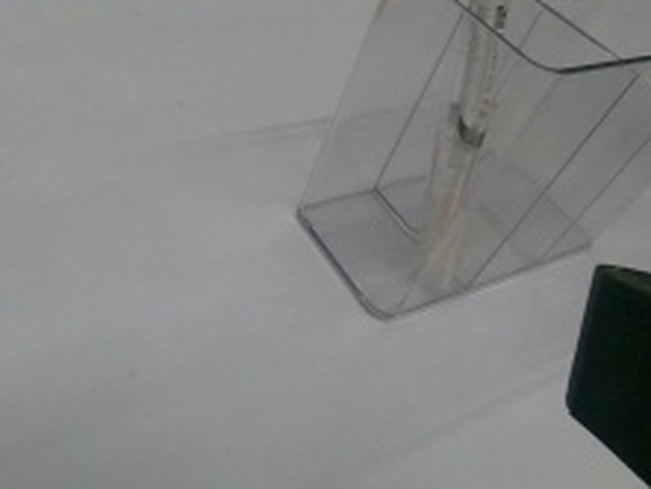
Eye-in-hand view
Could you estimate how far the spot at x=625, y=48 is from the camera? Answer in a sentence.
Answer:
The spot at x=625, y=48 has a depth from the camera of 273 mm.
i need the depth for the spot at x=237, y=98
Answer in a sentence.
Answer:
The photo places the spot at x=237, y=98 at a depth of 299 mm.
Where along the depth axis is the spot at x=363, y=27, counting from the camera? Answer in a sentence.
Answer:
From the viewpoint of this photo, the spot at x=363, y=27 is 384 mm away.
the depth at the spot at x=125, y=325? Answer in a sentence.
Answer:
The camera's distance to the spot at x=125, y=325 comes out to 195 mm.
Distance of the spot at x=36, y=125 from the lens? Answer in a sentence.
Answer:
In camera coordinates, the spot at x=36, y=125 has a depth of 245 mm.
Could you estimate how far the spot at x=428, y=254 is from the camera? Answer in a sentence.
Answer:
From where the picture was taken, the spot at x=428, y=254 is about 216 mm away.
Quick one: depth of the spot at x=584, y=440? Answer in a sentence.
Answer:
The camera is separated from the spot at x=584, y=440 by 227 mm.
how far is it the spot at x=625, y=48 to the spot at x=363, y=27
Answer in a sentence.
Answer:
In the real scene, the spot at x=625, y=48 and the spot at x=363, y=27 are separated by 154 mm, point to point.
